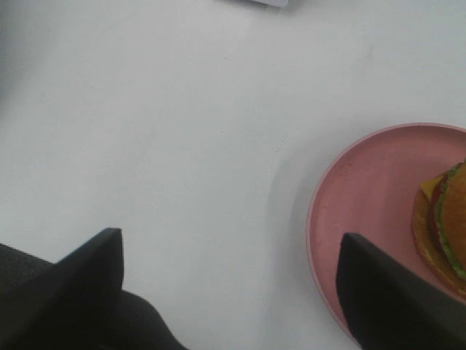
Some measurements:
What lateral offset separates the burger @ (444, 227) from the gripper's fingertips in cm? Use signs: + is right. +13.9
Left/right offset of the plate @ (364, 197) with respect to the end effector in cm? Use signs: + is right. +10.8
Where along the depth axis is the burger @ (444, 227), counting from the camera in cm? 24.7
By how much should the gripper move forward to bring its tips level with the plate @ (364, 197) in cm? 17.7
